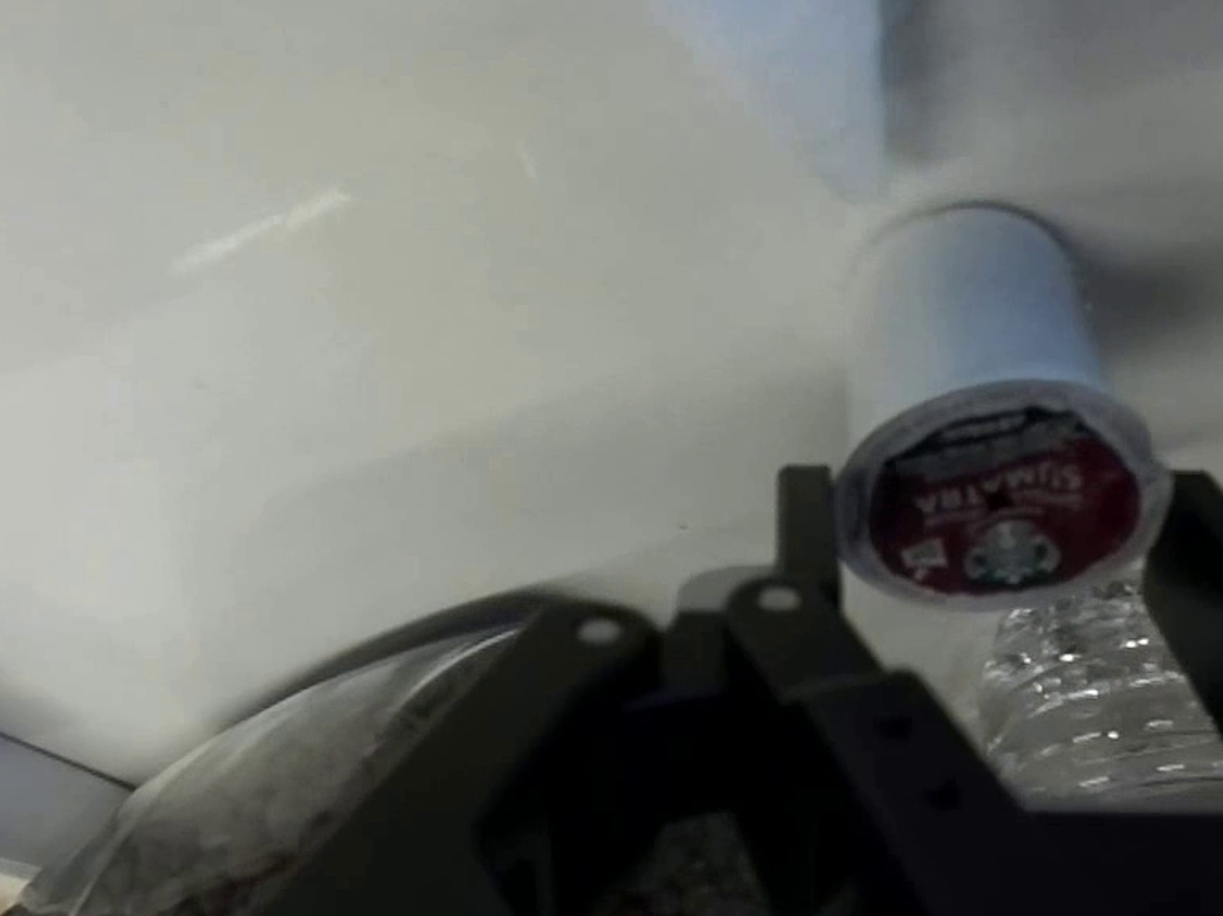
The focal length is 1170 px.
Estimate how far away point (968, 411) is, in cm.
15.2
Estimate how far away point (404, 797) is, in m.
0.094
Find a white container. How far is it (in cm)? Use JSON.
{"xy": [972, 302], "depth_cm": 16.5}
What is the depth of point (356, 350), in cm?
20.9
